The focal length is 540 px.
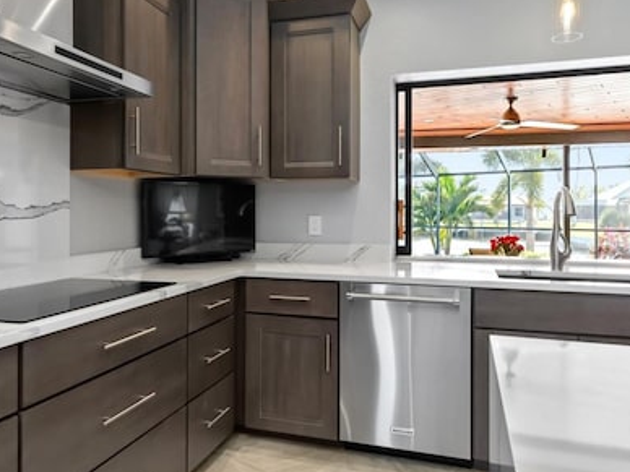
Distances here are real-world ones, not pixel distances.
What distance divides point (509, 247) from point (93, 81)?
247 cm

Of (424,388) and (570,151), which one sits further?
(570,151)

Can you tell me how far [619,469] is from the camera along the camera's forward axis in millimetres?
602

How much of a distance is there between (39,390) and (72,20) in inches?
56.0

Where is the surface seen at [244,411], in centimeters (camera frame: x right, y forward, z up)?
(-35, 273, -86)

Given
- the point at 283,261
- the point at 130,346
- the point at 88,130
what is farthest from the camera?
the point at 283,261

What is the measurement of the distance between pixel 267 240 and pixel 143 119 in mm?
1206

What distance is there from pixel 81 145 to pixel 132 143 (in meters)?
0.24

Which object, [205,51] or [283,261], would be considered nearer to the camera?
[205,51]

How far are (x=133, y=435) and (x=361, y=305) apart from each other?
113 cm

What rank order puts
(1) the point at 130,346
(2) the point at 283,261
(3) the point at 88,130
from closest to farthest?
(1) the point at 130,346, (3) the point at 88,130, (2) the point at 283,261

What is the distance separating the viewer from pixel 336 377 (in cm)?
262

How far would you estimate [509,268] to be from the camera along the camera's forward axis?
3.00 metres

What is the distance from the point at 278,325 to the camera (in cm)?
266

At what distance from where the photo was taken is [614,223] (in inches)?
130

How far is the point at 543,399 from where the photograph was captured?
2.69 feet

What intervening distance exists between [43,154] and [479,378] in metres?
2.10

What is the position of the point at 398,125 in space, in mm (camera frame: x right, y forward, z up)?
(508, 3291, 675)

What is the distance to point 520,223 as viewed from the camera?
11.5 ft

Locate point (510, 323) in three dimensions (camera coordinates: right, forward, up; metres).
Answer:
(0.84, 2.39, -0.37)

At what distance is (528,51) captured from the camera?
9.45ft

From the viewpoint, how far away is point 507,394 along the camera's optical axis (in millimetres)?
851

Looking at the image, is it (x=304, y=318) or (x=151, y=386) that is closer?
(x=151, y=386)
